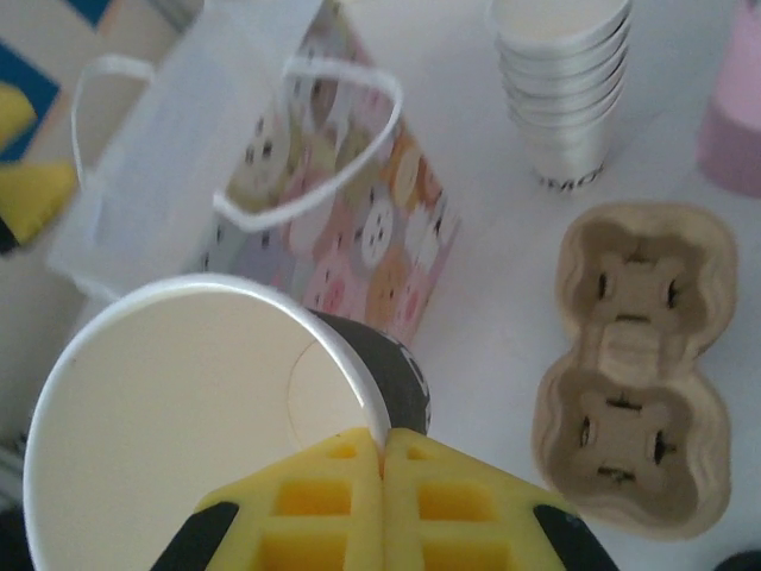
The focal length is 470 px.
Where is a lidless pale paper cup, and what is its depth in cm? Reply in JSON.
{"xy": [178, 405], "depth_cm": 13.4}
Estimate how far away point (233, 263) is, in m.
0.235
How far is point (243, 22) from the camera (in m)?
0.277
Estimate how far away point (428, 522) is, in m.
0.060
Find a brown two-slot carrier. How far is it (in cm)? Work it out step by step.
Location: (636, 357)
Edges: (630, 531), (638, 203)
Size in pixels = sqrt((638 - 630)^2 + (531 - 203)^2) = 328 px
Real size ≈ 21.2 cm
Depth = focal length * real size / size in pixels = 470 * 21.2 / 328 = 30.4 cm
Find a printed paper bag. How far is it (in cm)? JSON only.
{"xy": [297, 179], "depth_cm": 25.8}
